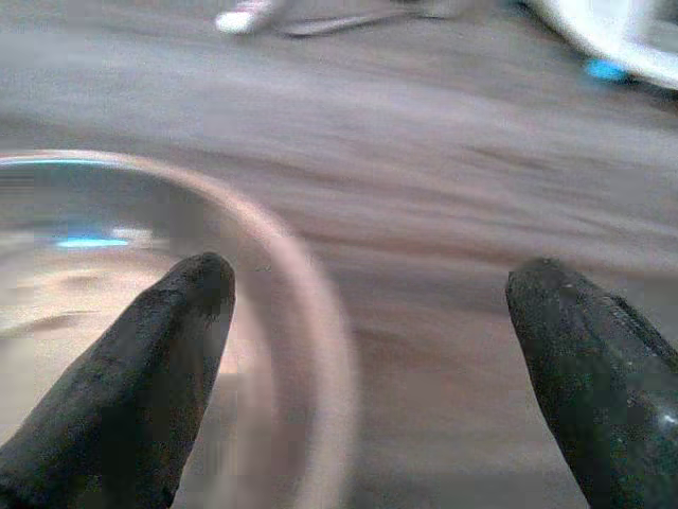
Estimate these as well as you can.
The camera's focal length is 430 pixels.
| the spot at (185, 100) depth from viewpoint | 8.0 inches. |
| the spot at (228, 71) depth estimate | 8.9 inches. |
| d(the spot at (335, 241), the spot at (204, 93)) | 4.3 inches. |
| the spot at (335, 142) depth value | 8.1 inches. |
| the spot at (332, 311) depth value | 5.4 inches. |
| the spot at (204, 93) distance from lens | 8.3 inches. |
